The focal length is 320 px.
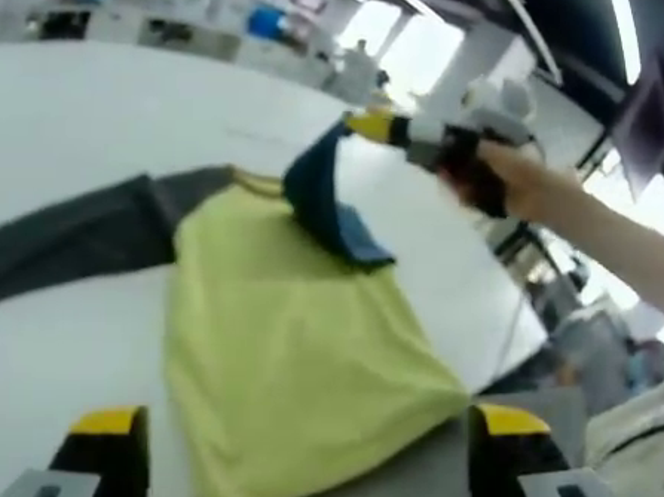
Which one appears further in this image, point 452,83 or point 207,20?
point 452,83

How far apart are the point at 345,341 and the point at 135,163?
14.15 inches

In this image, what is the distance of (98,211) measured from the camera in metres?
0.276

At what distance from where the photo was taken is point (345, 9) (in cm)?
442.7

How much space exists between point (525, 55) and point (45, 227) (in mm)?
5149

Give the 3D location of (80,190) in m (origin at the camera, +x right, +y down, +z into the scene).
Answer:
(-0.290, -0.077, 0.281)

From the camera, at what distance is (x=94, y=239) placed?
0.251 meters

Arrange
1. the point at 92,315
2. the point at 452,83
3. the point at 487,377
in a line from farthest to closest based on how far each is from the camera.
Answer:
1. the point at 452,83
2. the point at 487,377
3. the point at 92,315

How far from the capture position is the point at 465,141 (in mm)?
270

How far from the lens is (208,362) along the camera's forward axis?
0.235m

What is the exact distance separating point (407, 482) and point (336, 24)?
6.016 m

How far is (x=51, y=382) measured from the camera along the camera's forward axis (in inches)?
5.83

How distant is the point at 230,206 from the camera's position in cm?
39.7

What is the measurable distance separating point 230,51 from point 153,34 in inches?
99.43

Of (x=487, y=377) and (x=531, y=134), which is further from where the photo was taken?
(x=487, y=377)

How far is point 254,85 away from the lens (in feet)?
2.843

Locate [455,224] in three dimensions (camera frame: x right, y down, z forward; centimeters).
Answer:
(34.5, -7.1, 84.1)

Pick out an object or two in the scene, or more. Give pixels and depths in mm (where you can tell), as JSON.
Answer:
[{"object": "garment", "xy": [278, 338], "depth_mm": 292}, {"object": "white table", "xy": [14, 125]}]
